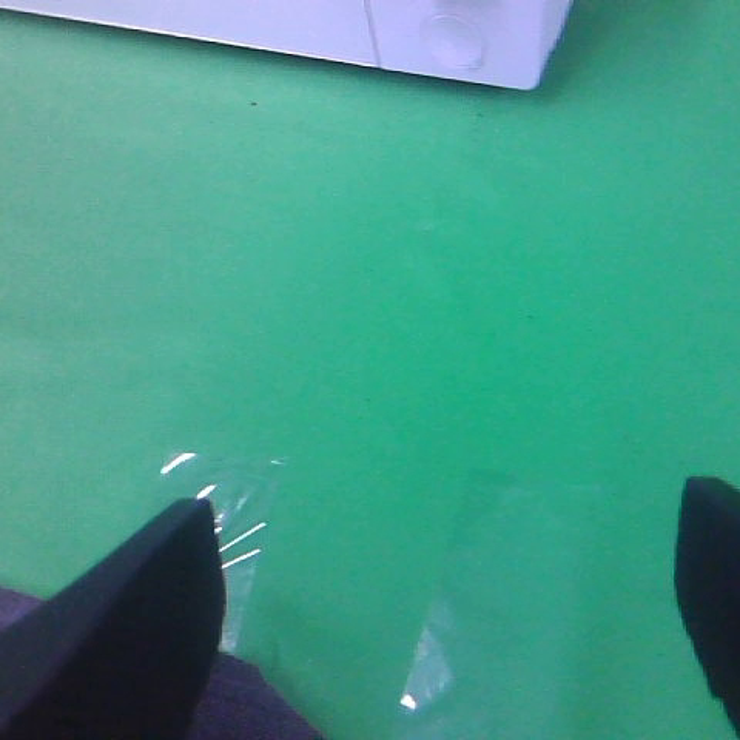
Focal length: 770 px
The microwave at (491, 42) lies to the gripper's right.
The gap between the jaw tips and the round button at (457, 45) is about 348 mm.
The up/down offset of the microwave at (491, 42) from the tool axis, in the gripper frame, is 80 mm up.
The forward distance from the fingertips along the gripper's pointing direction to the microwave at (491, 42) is 328 mm.
